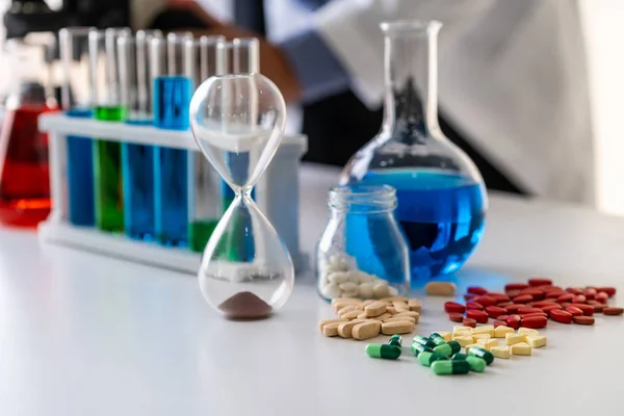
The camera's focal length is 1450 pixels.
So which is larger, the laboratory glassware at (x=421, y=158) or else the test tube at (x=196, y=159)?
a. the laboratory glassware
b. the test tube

a.

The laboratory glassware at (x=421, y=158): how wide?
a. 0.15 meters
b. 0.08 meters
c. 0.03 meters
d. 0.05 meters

b.

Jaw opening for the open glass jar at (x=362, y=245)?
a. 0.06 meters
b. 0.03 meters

a.

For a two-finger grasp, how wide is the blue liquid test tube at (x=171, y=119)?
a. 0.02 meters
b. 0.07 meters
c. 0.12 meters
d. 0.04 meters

a.

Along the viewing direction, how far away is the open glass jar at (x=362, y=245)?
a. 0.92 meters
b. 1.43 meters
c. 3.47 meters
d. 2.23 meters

a.

